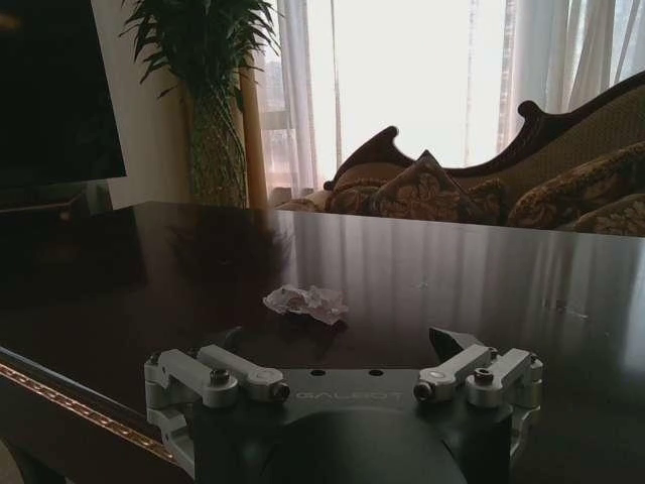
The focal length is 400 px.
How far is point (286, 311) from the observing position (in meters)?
0.321

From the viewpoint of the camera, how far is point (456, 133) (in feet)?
7.236

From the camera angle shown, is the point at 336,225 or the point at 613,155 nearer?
the point at 336,225

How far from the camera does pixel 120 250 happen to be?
51.1cm

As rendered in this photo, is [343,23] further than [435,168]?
Yes

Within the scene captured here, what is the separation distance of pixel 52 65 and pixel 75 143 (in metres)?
0.386

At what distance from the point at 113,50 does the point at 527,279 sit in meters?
2.774

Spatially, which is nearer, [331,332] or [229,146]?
[331,332]

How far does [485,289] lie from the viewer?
34.3 cm

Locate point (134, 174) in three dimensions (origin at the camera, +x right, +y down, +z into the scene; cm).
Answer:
(-122.0, -46.2, 259.9)

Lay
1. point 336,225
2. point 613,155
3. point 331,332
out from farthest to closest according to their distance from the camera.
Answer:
point 613,155 → point 336,225 → point 331,332

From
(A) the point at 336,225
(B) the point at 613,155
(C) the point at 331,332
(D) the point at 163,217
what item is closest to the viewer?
(C) the point at 331,332

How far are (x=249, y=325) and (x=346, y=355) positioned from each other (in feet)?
0.287

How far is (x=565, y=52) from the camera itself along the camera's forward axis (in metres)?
1.875

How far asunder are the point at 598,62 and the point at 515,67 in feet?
1.140

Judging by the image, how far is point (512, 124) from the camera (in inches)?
81.12

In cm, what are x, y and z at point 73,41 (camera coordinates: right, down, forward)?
(-124.6, -103.0, 197.7)

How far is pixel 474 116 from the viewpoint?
83.98 inches

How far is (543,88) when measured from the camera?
1.956 m

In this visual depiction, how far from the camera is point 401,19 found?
216.1cm

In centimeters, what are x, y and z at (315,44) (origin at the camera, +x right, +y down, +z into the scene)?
(-1.5, -124.0, 243.0)

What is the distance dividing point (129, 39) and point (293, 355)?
9.314 feet

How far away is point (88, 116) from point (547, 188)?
2210 mm
